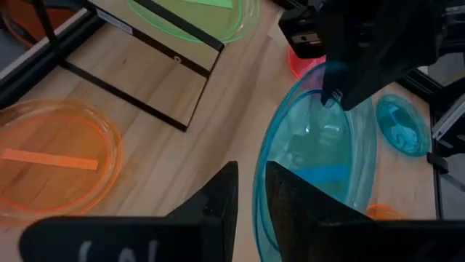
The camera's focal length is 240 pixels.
In 3D, how far are the fingertips from the round translucent green plate at (225, 22)? No need to be exact. Tell me briefly.
Answer:
21 centimetres away.
Estimate the straight-line distance from the gripper tips to the orange plate at (62, 148). No need to be exact. Tell me briefly.
Answer:
About 29 centimetres.
